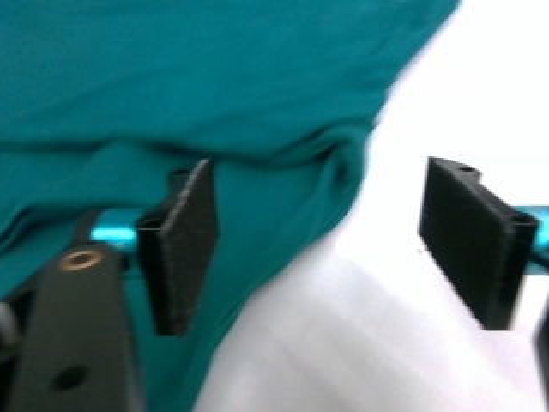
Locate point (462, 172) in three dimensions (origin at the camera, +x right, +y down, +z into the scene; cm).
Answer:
(5.0, -0.9, 9.6)

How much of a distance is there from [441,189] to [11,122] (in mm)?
254

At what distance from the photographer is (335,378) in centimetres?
16.1

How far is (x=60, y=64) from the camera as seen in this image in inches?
10.26

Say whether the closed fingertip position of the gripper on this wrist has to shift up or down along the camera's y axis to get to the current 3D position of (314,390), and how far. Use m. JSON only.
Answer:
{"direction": "down", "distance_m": 0.073}

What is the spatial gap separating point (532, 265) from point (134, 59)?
260mm

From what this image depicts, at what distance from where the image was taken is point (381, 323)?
16.8 cm

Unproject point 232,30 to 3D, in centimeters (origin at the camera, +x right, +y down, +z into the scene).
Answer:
(-2.9, -12.4, 26.3)

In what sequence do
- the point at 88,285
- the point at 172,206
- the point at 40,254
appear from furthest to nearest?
the point at 40,254
the point at 172,206
the point at 88,285

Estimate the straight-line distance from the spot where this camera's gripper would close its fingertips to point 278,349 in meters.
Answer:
0.081

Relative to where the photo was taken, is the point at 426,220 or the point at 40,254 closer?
the point at 426,220

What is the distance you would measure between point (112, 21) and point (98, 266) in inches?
10.74

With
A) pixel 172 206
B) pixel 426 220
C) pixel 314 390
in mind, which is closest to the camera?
pixel 172 206

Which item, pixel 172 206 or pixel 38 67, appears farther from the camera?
pixel 38 67

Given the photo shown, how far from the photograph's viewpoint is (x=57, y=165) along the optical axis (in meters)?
0.229

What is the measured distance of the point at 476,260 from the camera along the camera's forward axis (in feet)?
0.282

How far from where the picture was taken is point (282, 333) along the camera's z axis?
0.170 metres

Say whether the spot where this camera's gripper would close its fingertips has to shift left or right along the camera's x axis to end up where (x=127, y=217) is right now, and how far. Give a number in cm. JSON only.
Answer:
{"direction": "left", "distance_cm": 4.7}

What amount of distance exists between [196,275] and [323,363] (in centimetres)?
9.6

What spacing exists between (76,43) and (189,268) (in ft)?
0.825

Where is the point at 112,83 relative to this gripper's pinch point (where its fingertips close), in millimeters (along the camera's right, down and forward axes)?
(-119, -87, 136)

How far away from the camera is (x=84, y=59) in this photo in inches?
10.27

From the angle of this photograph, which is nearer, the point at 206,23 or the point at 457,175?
the point at 457,175

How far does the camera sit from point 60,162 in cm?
23.0

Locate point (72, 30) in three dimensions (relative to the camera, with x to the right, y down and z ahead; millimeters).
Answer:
(-146, -128, 276)

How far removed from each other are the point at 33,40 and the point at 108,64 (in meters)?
0.067

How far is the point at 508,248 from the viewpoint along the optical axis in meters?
0.075
